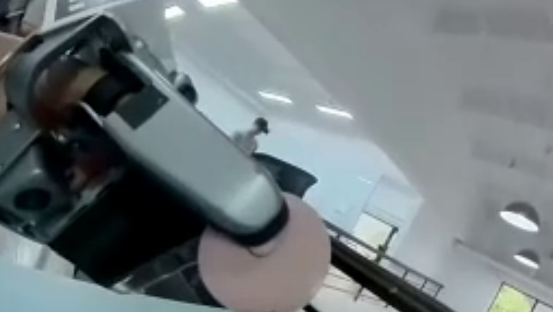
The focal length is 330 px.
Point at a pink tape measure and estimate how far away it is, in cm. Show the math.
Location: (262, 265)
Opposite edges: (206, 289), (327, 240)
Span in pixels = √((327 - 206)² + (289 - 240)²) = 131 px
Actual span ≈ 5.2 cm
Distance from the camera = focal length × actual span / span in pixels = 330 × 5.2 / 131 = 13.1 cm
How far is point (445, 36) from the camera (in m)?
3.512
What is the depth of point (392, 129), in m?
4.305
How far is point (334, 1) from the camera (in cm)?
284.5
